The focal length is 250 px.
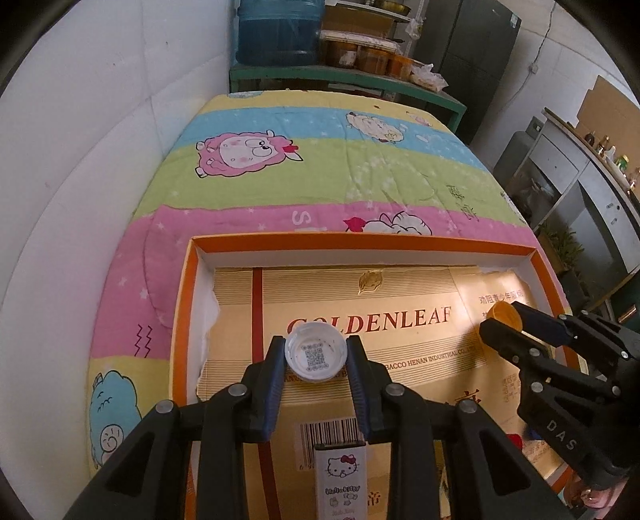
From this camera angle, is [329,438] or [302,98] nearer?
[329,438]

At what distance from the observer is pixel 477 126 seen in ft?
4.703

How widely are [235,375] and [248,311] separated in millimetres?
39

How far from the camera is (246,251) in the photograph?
0.142m

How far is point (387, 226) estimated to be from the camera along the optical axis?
0.197m

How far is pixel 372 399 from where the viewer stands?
0.075 meters

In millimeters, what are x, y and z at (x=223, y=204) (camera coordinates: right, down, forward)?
(-79, -63, 190)

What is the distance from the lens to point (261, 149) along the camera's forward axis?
0.243m

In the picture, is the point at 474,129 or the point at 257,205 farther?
the point at 474,129

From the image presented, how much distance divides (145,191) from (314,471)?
0.289 metres

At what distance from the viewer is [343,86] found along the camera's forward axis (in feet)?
3.564

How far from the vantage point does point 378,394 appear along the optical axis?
0.077m

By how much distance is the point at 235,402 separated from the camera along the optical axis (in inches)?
2.77

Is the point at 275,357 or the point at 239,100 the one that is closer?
the point at 275,357

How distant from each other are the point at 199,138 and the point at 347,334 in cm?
29.7

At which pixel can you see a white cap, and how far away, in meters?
[315,353], 0.120 meters

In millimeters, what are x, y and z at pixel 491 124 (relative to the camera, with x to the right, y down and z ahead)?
(1458, -1290, 1350)

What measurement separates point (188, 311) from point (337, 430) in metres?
0.098
